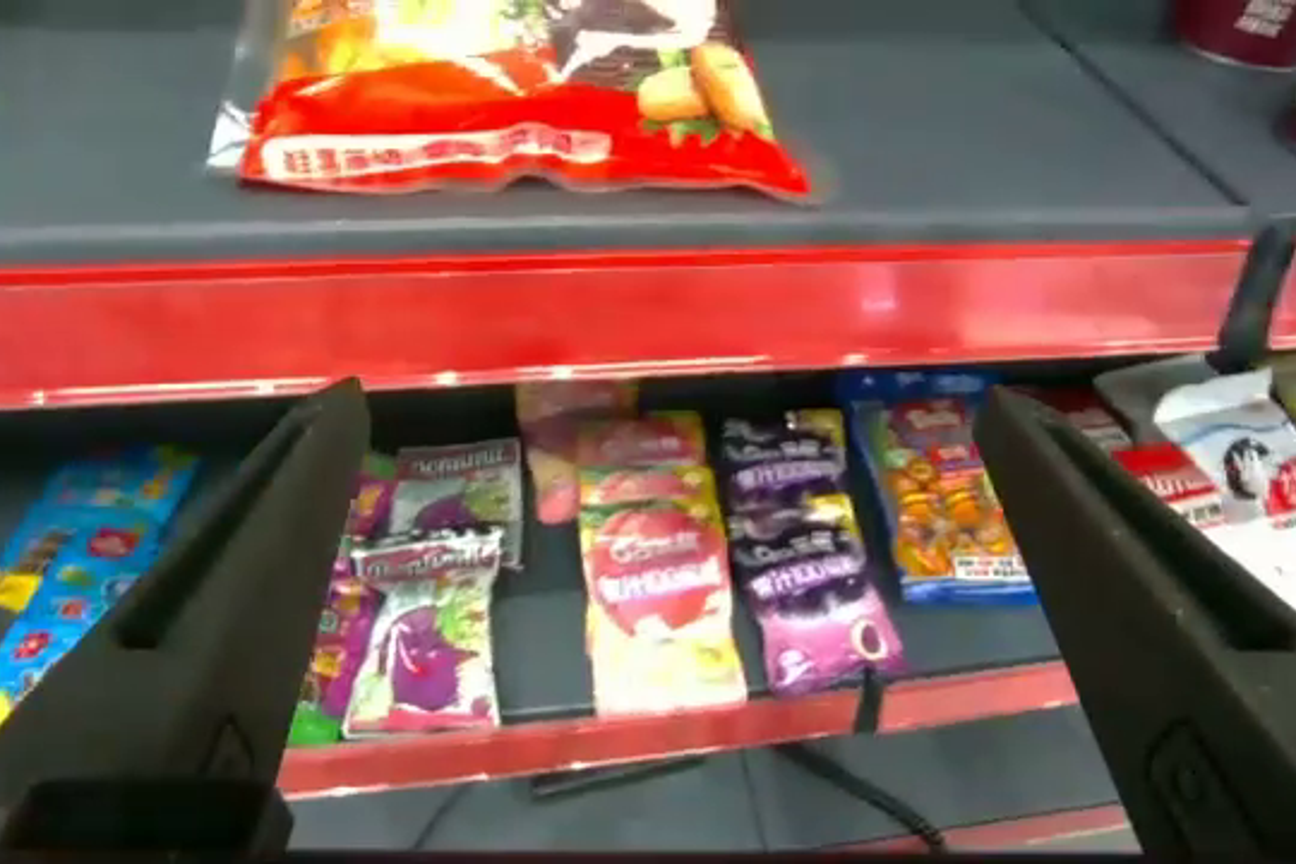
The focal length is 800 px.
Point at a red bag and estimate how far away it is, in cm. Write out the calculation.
Location: (589, 94)
Endpoints: (271, 91), (760, 99)
Size in the image = √((760 − 271)² + (99 − 91)²) = 489 px
Real size ≈ 14.9 cm
Distance from the camera = focal length × real size ÷ size in the image = 800 × 14.9 ÷ 489 = 24.4 cm
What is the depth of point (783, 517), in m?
0.665
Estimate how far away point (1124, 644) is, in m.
0.091
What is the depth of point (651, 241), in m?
0.241
